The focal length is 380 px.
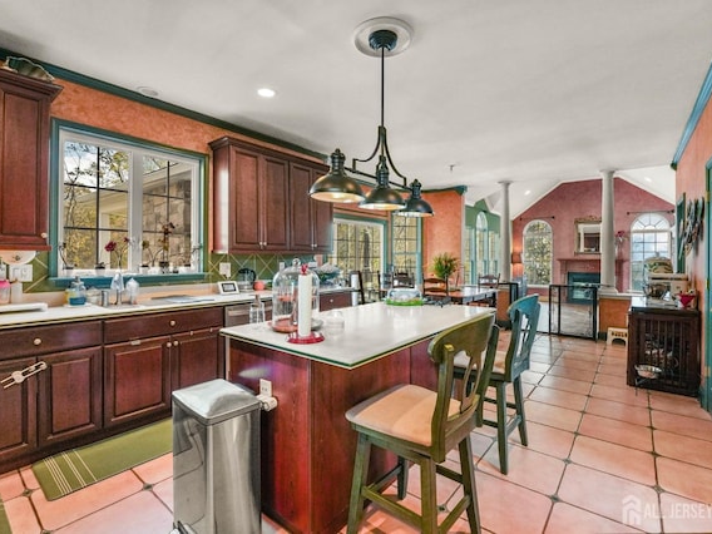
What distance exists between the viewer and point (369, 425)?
1.59 m

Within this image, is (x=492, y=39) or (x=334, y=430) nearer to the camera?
(x=334, y=430)

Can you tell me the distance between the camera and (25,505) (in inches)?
78.3

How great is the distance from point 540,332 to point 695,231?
306cm

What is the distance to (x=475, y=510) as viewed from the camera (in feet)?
5.52

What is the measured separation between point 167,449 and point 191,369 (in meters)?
0.66

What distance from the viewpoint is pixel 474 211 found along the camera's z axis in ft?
31.6

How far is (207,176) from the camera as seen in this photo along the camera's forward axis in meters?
3.97

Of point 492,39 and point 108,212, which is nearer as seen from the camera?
point 492,39

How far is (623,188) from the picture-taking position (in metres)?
10.2

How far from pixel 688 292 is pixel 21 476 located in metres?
5.54

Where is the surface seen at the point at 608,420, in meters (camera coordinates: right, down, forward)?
(2.00, 1.22, 3.02)

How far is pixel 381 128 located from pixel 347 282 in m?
3.92

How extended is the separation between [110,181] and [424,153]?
148 inches

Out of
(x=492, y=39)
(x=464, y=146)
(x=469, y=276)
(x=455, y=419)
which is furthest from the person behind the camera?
(x=469, y=276)

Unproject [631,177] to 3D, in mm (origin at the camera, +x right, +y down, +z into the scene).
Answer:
(6839, -2225, 9478)

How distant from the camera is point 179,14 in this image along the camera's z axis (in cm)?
225

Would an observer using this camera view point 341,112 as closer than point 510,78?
No

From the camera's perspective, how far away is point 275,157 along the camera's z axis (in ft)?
13.8

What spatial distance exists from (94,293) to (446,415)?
2.89 m

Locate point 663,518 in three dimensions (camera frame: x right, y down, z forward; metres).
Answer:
(1.55, 1.27, 1.93)

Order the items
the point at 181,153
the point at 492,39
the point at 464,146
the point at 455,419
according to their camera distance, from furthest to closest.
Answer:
the point at 464,146 > the point at 181,153 > the point at 492,39 > the point at 455,419

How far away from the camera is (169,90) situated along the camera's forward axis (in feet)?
10.7
